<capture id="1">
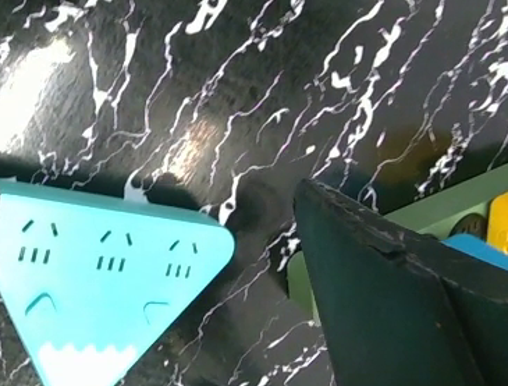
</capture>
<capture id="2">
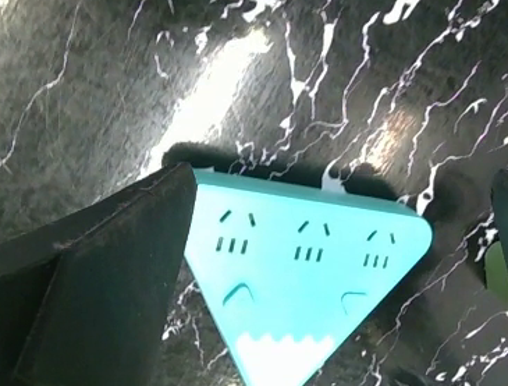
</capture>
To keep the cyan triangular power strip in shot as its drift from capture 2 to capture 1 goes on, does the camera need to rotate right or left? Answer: Left.
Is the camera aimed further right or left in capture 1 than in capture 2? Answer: Right.
